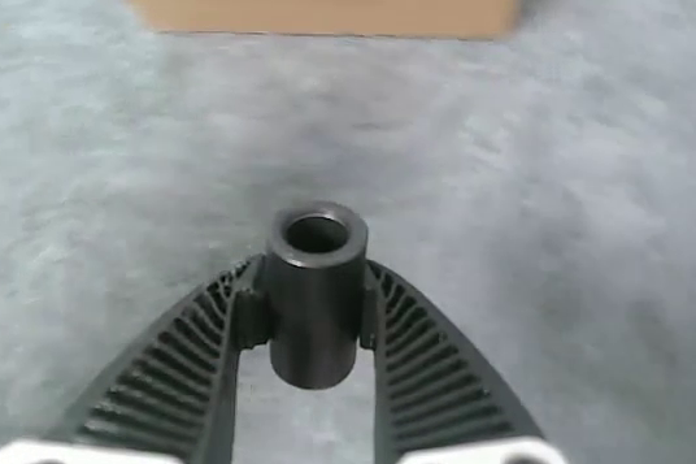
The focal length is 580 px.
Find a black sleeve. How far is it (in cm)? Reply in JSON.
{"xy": [314, 286], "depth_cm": 11.2}
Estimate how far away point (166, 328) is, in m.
0.102
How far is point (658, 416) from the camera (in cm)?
20.7
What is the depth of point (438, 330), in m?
0.104
